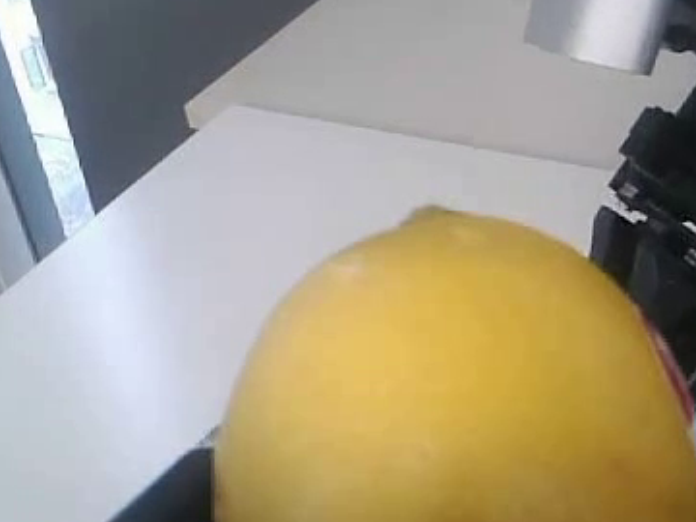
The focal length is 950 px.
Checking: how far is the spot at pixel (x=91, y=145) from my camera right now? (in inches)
45.9 in or so.
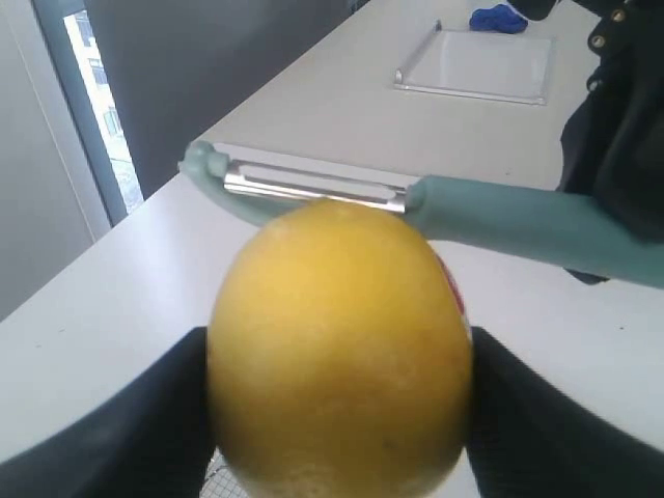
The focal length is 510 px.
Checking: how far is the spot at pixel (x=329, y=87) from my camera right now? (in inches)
40.9 in or so.
